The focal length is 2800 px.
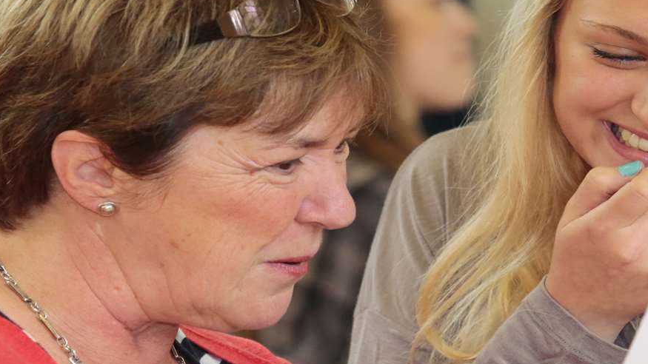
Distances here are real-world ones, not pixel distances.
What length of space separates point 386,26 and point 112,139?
10.4 ft

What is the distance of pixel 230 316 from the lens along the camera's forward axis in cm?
251

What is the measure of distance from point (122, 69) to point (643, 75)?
0.84 metres

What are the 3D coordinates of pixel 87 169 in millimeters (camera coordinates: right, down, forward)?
(-201, -11, 2391)

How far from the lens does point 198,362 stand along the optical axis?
286 centimetres

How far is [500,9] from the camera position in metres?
6.80

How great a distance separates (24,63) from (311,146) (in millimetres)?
292

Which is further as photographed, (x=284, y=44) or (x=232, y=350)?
(x=232, y=350)

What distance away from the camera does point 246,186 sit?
7.93 ft

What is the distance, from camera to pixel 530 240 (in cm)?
333

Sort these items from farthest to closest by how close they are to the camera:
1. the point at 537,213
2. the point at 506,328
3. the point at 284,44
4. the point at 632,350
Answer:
the point at 537,213 → the point at 506,328 → the point at 284,44 → the point at 632,350

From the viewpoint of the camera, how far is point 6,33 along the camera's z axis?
7.77 feet

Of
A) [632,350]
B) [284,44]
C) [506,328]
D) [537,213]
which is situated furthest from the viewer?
[537,213]

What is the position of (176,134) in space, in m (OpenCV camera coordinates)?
(-0.12, -0.04, 2.33)

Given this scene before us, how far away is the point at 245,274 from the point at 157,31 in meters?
0.29

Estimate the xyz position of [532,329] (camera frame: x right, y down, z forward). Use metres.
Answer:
(0.21, 0.15, 2.80)

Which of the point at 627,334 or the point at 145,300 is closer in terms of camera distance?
the point at 145,300

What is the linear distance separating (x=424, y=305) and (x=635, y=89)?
0.44m

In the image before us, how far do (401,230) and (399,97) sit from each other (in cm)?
224

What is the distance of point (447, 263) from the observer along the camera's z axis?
10.8 ft

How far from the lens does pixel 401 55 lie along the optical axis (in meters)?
5.78

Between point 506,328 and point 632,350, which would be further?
point 506,328

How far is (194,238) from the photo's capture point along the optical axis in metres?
2.45
